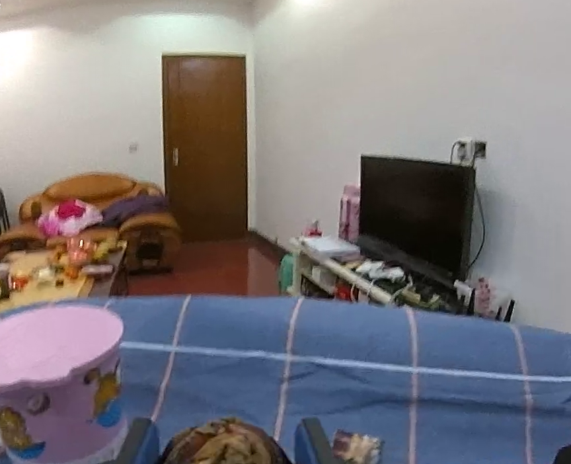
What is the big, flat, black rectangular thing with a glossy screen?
A television
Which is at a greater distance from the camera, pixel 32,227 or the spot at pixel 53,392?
pixel 32,227
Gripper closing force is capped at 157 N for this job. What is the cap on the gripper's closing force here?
The gripper's closing force is capped at 157 N.
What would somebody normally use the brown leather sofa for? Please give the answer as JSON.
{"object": "sofa", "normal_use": "sitting and relaxing"}
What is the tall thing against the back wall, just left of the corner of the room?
It is a closed brown door.
